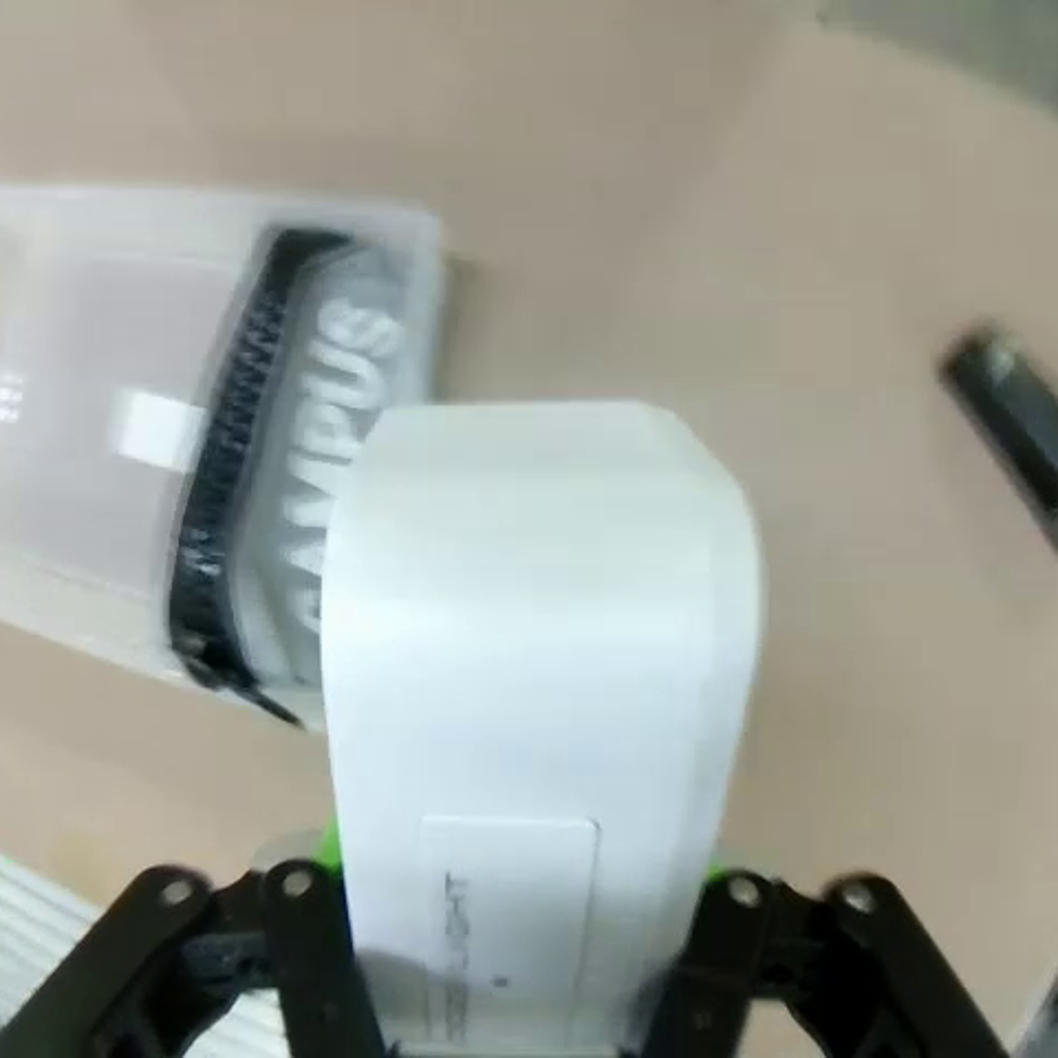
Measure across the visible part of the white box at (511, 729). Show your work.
Real span ≈ 4.7 cm
Opposite edges: (329, 729), (741, 729)
Span in the image = 741 - 329 = 412 px
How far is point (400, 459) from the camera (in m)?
0.095
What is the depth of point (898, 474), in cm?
34.5
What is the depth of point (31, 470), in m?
0.416
